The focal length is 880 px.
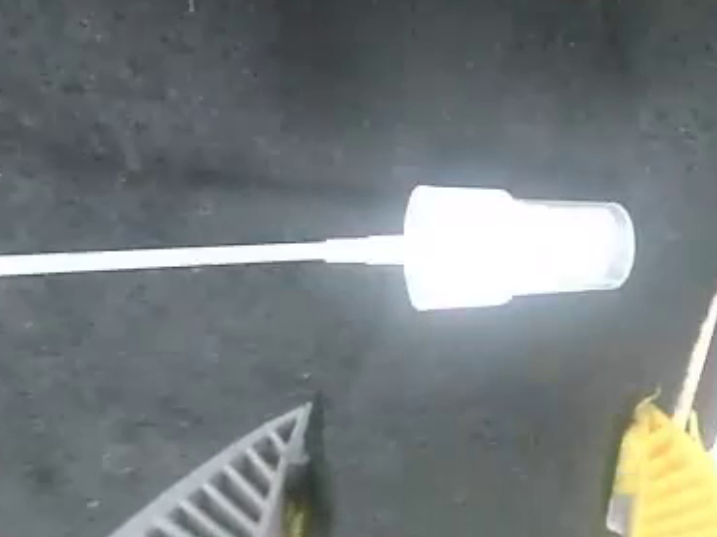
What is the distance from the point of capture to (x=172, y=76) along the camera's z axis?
16.4 centimetres

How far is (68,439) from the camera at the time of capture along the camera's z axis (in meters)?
0.191

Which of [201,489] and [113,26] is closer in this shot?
[201,489]

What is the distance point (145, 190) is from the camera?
172 mm

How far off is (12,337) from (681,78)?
14.1 centimetres

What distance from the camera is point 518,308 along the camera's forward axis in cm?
18.6

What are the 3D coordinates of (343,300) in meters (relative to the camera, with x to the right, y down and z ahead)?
(-0.003, 0.007, 0.182)

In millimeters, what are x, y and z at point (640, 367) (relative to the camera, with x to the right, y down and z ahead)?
(63, 22, 192)

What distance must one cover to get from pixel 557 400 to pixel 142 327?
3.60 inches

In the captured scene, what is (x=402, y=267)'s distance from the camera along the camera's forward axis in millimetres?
181

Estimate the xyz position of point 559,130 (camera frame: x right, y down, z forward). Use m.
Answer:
(0.039, -0.027, 0.170)

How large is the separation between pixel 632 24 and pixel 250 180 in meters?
0.077

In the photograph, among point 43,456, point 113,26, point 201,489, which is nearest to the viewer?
point 201,489

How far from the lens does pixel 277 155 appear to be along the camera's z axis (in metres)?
0.170

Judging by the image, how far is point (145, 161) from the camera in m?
0.170

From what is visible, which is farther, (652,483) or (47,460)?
(47,460)

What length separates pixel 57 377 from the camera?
0.186m

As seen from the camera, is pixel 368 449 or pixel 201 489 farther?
pixel 368 449

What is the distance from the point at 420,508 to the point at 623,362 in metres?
0.058

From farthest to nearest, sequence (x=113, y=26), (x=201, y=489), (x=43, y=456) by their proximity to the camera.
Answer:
(x=43, y=456), (x=113, y=26), (x=201, y=489)

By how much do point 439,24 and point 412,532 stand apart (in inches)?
4.58

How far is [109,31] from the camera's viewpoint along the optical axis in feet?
0.526

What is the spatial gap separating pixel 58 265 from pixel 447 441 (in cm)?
9.1
